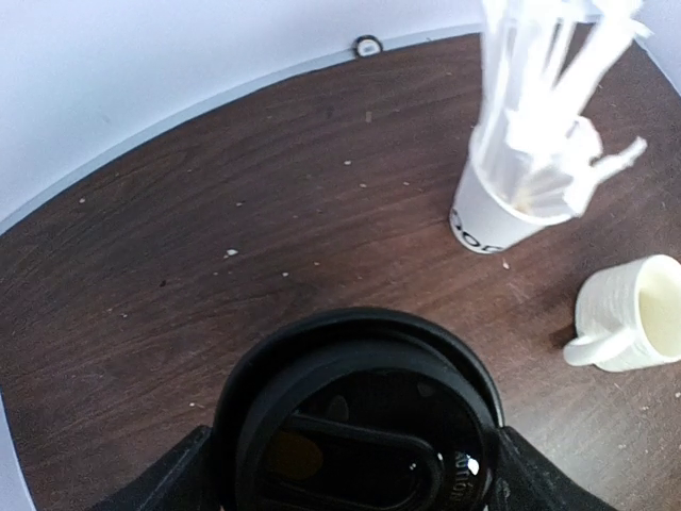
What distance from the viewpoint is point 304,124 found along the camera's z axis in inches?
13.82

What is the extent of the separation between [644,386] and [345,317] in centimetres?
37.6

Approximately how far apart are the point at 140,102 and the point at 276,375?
395mm

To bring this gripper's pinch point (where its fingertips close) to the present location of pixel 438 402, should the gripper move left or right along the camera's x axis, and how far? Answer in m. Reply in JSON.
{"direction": "right", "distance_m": 0.022}

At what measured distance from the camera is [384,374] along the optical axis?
0.09m

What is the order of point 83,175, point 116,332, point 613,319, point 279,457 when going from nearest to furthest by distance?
point 279,457, point 613,319, point 116,332, point 83,175

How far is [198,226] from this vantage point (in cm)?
32.2

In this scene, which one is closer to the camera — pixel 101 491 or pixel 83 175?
pixel 101 491

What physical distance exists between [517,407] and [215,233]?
1.045 feet

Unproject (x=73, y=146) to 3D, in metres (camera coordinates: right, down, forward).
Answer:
(-0.336, -0.146, 0.330)

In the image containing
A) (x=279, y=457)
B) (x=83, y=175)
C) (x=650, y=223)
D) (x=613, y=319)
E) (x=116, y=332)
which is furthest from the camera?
(x=83, y=175)

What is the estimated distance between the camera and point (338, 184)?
0.33m

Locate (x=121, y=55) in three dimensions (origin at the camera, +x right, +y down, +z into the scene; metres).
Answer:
(-0.232, -0.213, 0.269)

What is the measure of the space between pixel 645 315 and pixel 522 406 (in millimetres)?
158

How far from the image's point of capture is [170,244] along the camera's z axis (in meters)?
0.32

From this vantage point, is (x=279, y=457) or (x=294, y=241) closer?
(x=279, y=457)

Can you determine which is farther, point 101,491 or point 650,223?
point 650,223

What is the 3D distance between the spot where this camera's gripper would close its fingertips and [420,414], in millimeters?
23

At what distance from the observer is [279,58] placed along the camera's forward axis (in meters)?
0.37

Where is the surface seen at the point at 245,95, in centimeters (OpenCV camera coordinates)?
(-12.0, -19.5, 36.6)

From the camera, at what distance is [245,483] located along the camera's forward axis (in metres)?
0.08

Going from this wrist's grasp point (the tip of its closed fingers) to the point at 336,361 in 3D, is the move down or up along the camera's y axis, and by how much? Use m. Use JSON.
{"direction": "up", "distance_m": 0.030}

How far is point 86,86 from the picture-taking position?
0.904ft

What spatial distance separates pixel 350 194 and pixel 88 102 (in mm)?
311

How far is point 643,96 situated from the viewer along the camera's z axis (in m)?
0.38

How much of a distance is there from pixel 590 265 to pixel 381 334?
1.044ft

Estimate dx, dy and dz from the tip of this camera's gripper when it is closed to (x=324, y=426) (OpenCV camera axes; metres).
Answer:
(-0.008, -0.014, -0.011)
